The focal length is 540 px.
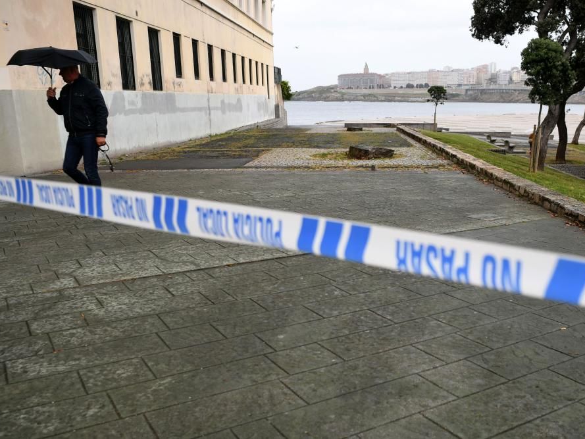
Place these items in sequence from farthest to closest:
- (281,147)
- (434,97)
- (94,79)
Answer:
(434,97) > (281,147) > (94,79)

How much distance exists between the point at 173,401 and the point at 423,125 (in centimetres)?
4435

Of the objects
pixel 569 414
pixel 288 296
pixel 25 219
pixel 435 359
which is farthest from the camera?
pixel 25 219

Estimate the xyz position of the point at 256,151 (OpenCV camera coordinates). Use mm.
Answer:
(-1041, -1989, 15792)

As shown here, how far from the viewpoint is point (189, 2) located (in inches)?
796

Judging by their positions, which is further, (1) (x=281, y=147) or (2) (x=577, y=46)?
(2) (x=577, y=46)

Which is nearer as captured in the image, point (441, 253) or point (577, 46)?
point (441, 253)

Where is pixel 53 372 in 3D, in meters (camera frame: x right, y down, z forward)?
(-1.37, 0.88, 3.10)

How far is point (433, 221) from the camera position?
6726mm

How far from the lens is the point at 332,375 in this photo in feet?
9.98

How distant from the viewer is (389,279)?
459 cm

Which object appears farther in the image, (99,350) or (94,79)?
(94,79)

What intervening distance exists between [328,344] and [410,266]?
1498mm

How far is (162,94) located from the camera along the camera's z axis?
17.2 m

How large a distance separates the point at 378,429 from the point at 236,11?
29.1 meters

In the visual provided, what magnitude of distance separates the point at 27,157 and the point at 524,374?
31.8 ft

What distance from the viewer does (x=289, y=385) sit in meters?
2.93

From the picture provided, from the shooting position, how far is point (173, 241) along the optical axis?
19.3ft

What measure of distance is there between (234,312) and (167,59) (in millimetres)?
15632

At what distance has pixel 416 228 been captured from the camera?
6.34 m

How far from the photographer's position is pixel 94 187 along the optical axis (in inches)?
132

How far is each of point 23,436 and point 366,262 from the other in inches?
70.8

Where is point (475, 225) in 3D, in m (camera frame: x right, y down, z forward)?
(2.22, 0.07, 6.51)
